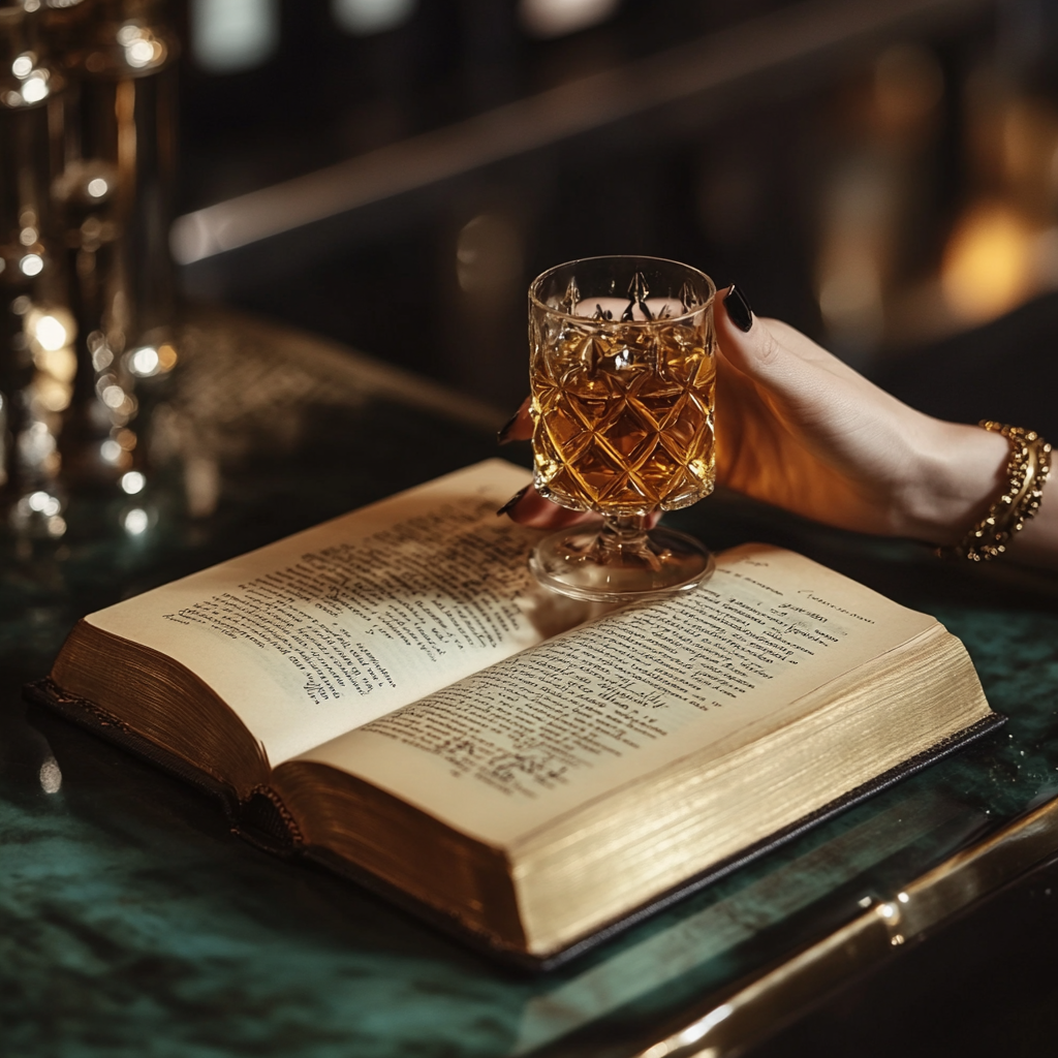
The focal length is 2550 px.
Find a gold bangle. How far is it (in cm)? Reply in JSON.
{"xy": [1012, 498], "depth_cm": 81.6}
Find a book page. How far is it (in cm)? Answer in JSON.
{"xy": [628, 693], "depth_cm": 68.3}
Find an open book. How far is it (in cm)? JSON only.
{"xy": [517, 712], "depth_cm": 67.5}
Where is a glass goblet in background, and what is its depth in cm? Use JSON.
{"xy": [621, 422], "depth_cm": 75.2}
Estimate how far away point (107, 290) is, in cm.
91.9
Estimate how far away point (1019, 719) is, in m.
0.739
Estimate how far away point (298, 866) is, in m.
0.670
